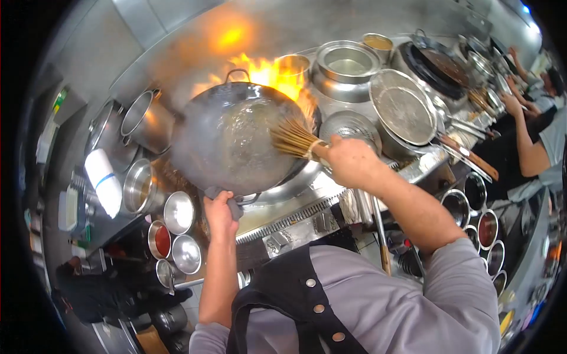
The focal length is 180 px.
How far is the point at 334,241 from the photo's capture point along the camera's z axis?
127.1 cm

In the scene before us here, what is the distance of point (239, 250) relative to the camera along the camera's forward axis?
0.588m

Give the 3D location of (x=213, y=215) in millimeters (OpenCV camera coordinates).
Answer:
(-181, 87, 343)

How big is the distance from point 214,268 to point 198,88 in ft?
1.936

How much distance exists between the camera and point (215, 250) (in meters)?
0.318

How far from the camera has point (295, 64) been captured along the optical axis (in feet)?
2.379

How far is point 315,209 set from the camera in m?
0.646

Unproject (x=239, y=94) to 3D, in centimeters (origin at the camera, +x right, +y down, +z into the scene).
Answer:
(-22.4, -29.4, 60.5)

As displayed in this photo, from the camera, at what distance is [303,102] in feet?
1.974

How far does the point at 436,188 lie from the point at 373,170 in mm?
1705

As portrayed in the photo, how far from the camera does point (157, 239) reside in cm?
57.0

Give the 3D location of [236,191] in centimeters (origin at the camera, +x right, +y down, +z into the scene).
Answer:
(-16.5, 4.4, 45.3)

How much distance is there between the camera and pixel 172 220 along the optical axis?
0.570 m

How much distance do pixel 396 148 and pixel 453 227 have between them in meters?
0.487

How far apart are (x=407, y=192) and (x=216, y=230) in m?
0.364

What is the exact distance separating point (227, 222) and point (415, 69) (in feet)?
3.391

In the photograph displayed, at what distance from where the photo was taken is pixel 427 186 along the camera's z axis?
1727 millimetres

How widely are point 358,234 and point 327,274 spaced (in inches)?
43.54
